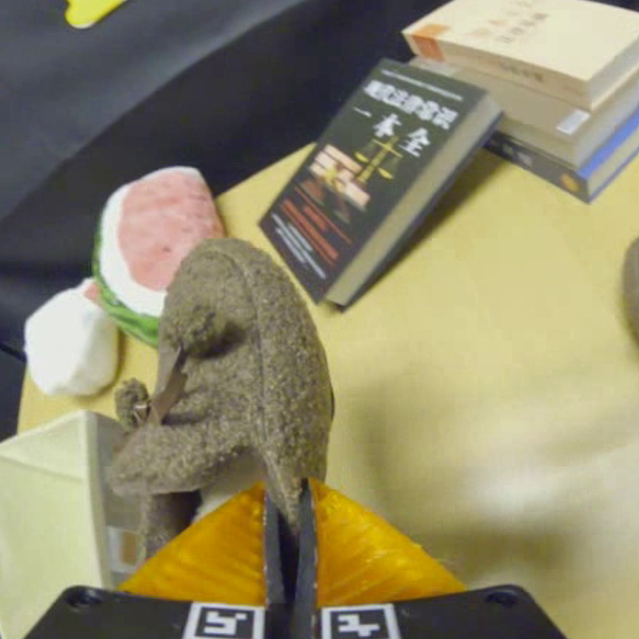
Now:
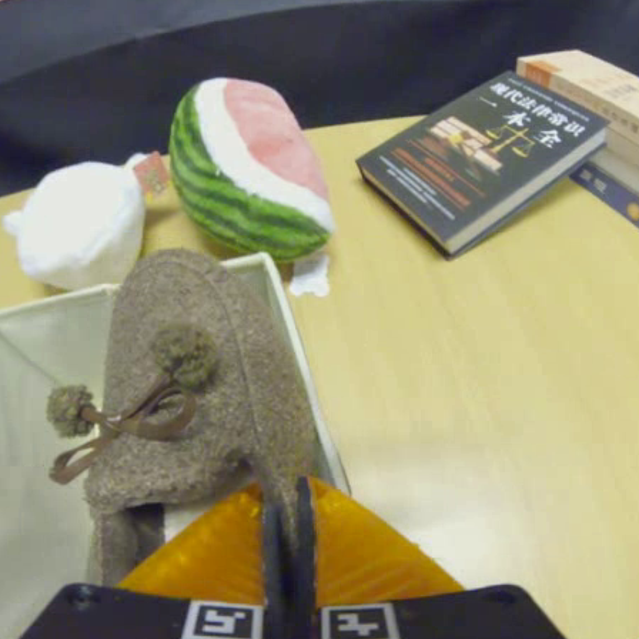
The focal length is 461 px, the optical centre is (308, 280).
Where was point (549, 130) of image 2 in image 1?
[417, 130]
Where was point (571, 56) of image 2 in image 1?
[467, 0]
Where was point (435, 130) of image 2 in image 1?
[314, 167]
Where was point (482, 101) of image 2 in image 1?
[357, 113]
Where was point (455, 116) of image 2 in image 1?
[332, 142]
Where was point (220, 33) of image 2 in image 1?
[133, 123]
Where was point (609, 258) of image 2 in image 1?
[536, 262]
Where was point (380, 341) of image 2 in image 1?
hidden
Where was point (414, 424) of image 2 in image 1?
hidden
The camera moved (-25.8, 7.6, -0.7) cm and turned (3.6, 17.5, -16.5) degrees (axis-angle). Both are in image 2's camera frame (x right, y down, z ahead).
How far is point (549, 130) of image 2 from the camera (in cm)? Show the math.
Same point in image 1: (417, 130)
Lens distortion: too large to triangulate
Estimated depth ≈ 44.8 cm
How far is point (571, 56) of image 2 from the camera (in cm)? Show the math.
Same point in image 1: (467, 0)
Lens distortion: too large to triangulate
Estimated depth ≈ 56.9 cm
